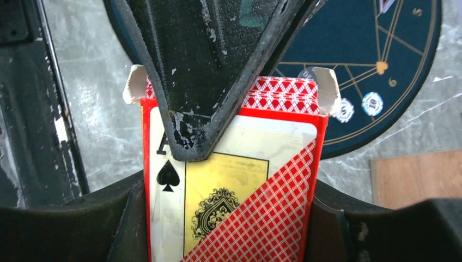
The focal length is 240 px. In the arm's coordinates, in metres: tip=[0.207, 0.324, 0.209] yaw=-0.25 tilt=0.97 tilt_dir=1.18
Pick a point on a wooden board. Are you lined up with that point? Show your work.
Wooden board: pixel (416, 177)
Spot straight below the gripper: (226, 159)
Error right in the picture ~ 0.367 m
Error up in the picture ~ -0.042 m
Picture right, in the arm's axes = (cos(yaw), sin(yaw)) = (cos(-0.25), sin(-0.25)) = (0.969, -0.247)
Picture up, in the arm's axes = (-sin(yaw), cos(yaw)) = (0.247, 0.969)
Move = error right * picture right + error up * picture up = 0.367 * (0.969, -0.247) + (-0.042) * (0.247, 0.969) = (0.345, -0.131) m
Goal = tip + move = (0.207, 0.324) + (0.345, -0.131) = (0.552, 0.193) m
Distance to move = sqrt(0.345**2 + (-0.131)**2) = 0.369 m
Lined up (within 0.02 m)? 0.369 >= 0.02, so no
